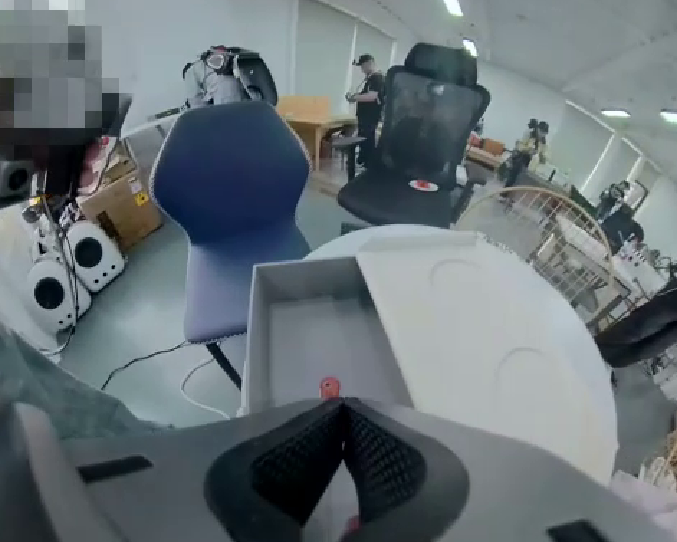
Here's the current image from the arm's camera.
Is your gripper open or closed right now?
Closed, with its tips together
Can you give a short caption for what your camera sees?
A gripper reaches over an open grey box on a round white table, with chairs and people in a bright room behind.
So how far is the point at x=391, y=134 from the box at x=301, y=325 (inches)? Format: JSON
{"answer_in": 47.8}
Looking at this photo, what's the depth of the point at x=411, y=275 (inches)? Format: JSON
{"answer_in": 7.2}
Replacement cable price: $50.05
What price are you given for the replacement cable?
$50.05
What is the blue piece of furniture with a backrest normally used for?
Sitting on
